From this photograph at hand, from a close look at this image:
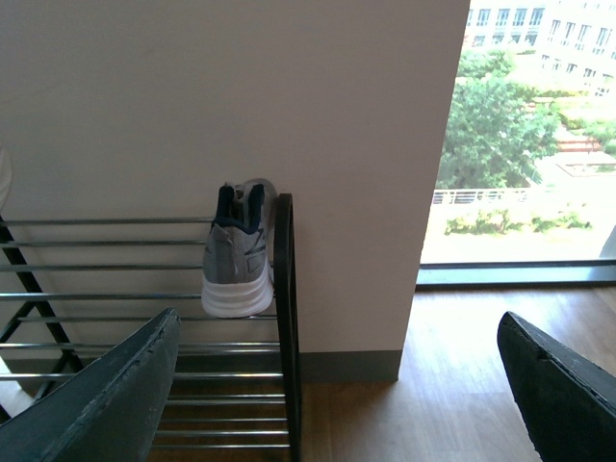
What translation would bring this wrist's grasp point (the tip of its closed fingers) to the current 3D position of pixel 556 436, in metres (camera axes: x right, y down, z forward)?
(0.044, 0.019, -0.021)

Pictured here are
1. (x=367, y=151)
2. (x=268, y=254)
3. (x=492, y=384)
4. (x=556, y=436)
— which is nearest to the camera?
(x=556, y=436)

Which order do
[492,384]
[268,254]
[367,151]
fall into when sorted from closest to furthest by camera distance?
[268,254] < [367,151] < [492,384]

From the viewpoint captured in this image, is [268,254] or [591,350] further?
[591,350]

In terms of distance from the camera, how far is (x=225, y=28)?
481 millimetres

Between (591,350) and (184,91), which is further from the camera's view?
(591,350)

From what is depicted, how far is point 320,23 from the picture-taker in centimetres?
47.9

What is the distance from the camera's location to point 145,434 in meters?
0.082

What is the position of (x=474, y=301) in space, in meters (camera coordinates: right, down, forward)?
(0.508, 0.202, 1.170)

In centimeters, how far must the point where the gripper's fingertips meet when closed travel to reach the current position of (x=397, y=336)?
77.5

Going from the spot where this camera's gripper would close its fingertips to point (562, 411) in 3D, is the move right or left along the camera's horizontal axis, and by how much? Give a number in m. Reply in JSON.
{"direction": "right", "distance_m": 0.044}

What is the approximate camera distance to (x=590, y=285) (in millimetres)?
1223

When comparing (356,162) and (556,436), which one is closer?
(556,436)

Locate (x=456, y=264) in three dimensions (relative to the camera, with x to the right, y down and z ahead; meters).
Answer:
(0.501, 0.096, 1.291)

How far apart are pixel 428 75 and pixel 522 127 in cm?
65.6

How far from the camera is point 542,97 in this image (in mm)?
974

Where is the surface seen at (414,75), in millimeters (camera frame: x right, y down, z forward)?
(144, -217, 516)

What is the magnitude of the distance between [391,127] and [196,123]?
0.281 metres

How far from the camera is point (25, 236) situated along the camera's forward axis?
643mm

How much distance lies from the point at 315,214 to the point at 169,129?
0.841 ft

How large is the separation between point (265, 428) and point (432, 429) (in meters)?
0.363

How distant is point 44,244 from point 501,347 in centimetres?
73.4

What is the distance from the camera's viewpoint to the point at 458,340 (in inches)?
40.91

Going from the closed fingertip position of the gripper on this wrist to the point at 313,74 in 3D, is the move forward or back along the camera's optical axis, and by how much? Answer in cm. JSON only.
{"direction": "forward", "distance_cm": 41.4}

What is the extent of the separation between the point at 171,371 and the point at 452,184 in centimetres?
114.8

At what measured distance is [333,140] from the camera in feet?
1.859

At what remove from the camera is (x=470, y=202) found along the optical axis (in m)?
1.169
